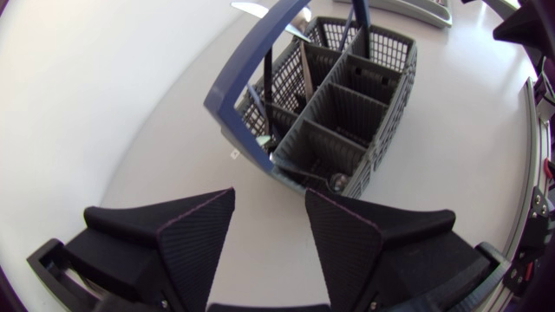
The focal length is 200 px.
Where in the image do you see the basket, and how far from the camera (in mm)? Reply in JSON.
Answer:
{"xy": [342, 104], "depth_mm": 211}

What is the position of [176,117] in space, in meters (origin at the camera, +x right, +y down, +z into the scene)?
(-0.241, -0.062, 0.468)

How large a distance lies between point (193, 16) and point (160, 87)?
24.8 cm

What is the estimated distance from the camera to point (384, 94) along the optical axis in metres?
0.203

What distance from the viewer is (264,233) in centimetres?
26.6

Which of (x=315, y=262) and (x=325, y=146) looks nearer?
(x=325, y=146)

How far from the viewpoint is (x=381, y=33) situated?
191 mm

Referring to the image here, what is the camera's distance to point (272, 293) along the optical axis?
22.1 centimetres

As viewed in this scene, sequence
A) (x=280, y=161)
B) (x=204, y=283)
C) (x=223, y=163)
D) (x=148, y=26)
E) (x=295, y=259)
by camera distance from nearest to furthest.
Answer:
(x=204, y=283) < (x=280, y=161) < (x=295, y=259) < (x=223, y=163) < (x=148, y=26)

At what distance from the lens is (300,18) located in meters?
0.218

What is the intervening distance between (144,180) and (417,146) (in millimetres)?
581

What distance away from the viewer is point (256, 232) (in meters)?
0.271

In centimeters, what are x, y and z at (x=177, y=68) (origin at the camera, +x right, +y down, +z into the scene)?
(-29.2, -23.0, 54.6)

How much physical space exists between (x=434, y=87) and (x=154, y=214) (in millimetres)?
389

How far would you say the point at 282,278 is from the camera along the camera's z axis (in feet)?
0.745

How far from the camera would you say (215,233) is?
77mm

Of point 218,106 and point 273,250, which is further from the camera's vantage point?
point 273,250

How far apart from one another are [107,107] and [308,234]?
23.85 inches
